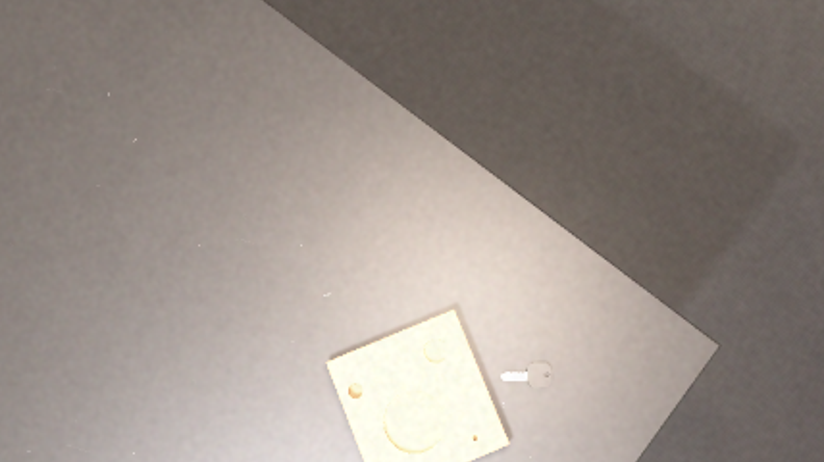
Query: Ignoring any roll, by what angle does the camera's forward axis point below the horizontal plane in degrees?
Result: approximately 82 deg
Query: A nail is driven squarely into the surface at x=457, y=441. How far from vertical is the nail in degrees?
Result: approximately 0 deg
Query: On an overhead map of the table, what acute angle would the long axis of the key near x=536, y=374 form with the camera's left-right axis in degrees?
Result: approximately 2 deg
